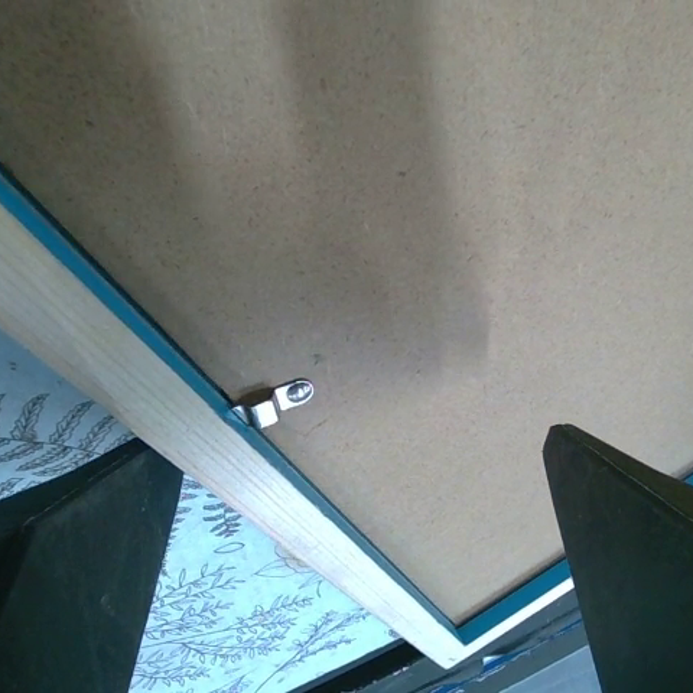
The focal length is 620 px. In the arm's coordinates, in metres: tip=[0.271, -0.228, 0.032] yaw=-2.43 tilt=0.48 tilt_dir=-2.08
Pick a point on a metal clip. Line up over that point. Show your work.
Metal clip: at (260, 407)
Going straight down, the gripper lands at: (331, 373)
Gap right in the picture ≈ -0.021 m
Gap up in the picture ≈ -0.001 m
Picture right, in the arm's axes = (cos(yaw), sin(yaw)) = (cos(-2.43), sin(-2.43)) = (-0.757, -0.653)
Picture up, in the arm's axes = (-sin(yaw), cos(yaw)) = (0.653, -0.757)
Move = gap right * picture right + gap up * picture up = -0.021 * (-0.757, -0.653) + (-0.001) * (0.653, -0.757) = (0.015, 0.014) m
Target = tip + move = (0.271, -0.228) + (0.015, 0.014) = (0.286, -0.214) m
Length of the move = sqrt(0.015^2 + 0.014^2) = 0.021 m
Already lined up (within 0.02 m)? 0.021 >= 0.02, so no
